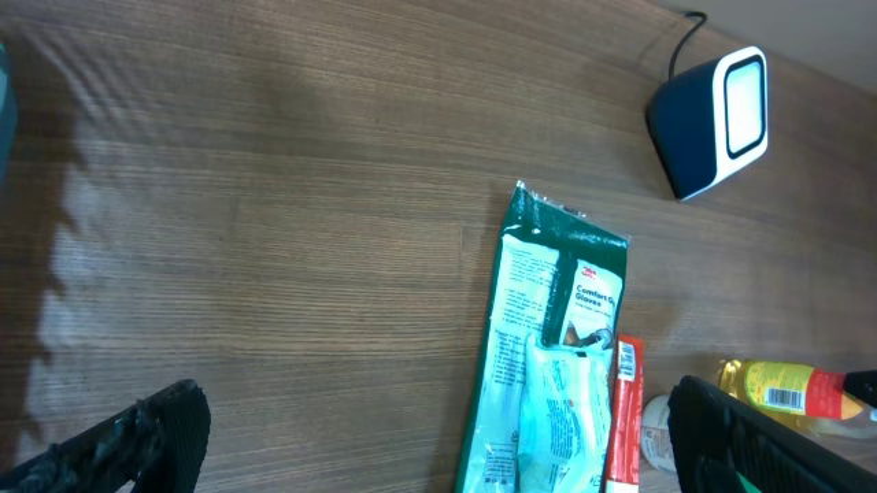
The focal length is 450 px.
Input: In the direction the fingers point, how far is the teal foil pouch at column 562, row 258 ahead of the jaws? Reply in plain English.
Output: The approach-axis offset between the TCP and the teal foil pouch at column 562, row 258 is 10.2 inches.
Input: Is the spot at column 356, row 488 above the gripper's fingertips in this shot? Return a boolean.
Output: False.
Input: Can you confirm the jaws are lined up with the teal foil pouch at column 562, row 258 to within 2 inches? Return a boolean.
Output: False
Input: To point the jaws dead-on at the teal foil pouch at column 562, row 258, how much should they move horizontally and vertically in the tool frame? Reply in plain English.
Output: In gripper coordinates, pointing the fingers straight at the teal foil pouch at column 562, row 258 calls for a shift of 4.0 inches to the right and 3.9 inches down.
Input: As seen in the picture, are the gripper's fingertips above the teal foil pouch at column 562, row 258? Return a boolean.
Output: False.
